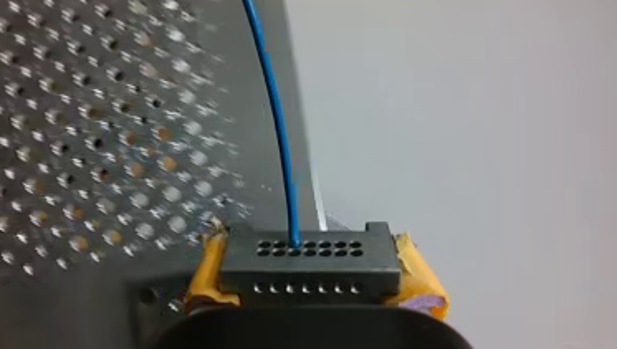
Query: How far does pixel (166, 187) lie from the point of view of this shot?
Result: Roughly 31.5 cm
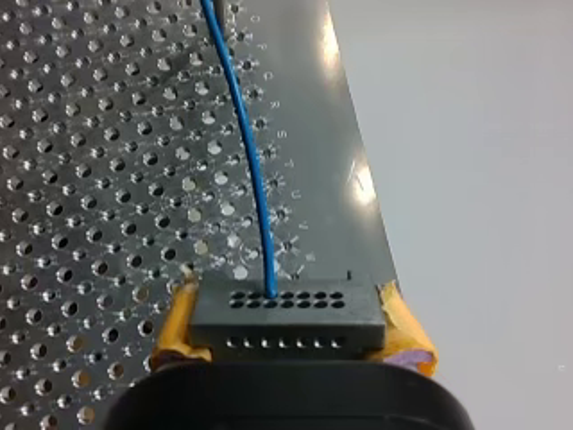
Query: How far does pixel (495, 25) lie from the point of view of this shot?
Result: Roughly 37.6 cm
